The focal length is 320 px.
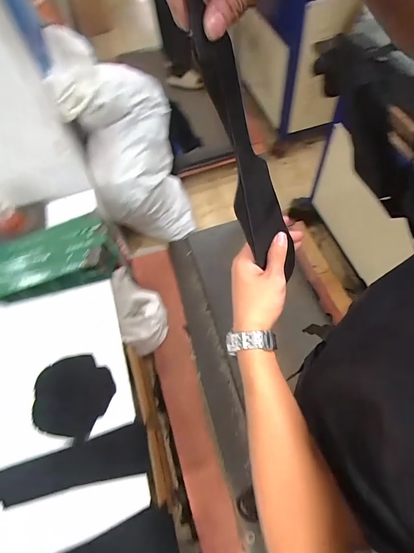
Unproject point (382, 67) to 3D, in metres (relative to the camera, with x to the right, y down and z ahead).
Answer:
(0.479, -0.571, 0.865)

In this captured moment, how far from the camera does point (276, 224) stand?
1.270ft

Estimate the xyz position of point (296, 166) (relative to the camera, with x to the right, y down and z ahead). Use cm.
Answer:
(64.9, -80.0, 230.4)

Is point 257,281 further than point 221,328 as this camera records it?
No

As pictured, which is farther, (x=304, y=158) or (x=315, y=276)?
(x=304, y=158)

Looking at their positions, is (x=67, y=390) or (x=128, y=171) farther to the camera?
(x=128, y=171)

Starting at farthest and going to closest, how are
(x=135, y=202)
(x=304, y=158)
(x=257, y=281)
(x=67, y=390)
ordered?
(x=304, y=158), (x=135, y=202), (x=67, y=390), (x=257, y=281)

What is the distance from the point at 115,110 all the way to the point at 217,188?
1.021 meters

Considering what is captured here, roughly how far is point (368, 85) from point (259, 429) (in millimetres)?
907

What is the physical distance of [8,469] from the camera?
74.3 cm

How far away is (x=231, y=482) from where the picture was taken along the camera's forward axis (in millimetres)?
1242

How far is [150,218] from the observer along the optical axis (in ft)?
5.618

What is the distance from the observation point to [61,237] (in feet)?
3.111

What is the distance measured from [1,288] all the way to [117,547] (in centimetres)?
74.0

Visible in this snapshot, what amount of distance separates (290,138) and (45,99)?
1.595m

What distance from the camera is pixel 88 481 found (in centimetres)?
72.0

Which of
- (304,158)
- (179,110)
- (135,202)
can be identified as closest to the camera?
(135,202)

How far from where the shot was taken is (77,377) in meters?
0.849

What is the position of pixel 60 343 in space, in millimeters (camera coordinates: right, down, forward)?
(-413, 188, 891)

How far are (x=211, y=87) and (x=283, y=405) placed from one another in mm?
307

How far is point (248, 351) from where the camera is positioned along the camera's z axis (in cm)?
35.5

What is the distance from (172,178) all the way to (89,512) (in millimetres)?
1533

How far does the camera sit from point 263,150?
2.131 metres
